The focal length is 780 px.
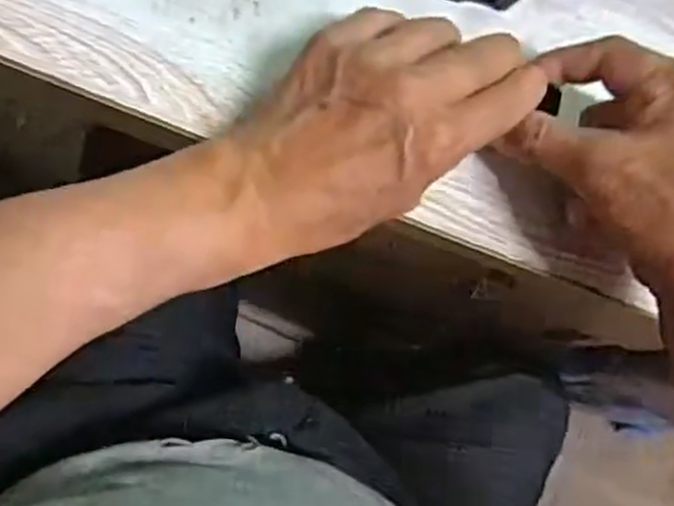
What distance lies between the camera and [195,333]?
21.91 inches

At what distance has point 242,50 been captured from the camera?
38.8 centimetres

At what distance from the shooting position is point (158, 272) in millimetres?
325

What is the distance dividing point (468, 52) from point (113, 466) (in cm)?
27.7

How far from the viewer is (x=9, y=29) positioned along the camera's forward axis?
35.8cm

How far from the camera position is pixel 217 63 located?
1.262ft

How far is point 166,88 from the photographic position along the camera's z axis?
1.237 ft

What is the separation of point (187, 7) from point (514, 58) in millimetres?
162

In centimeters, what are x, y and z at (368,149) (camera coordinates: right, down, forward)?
(1.1, -4.4, 33.4)

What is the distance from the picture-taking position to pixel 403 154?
1.095ft

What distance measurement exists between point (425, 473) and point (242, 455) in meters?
0.27

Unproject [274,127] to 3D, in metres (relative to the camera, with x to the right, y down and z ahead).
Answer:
(-0.030, -0.056, 0.346)

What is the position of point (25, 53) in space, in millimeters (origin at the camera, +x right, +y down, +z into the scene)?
(-151, -96, 358)

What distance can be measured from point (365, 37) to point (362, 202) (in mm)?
74

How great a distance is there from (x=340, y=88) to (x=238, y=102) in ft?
0.21

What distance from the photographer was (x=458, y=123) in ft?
1.12

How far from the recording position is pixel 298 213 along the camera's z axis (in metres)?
0.34
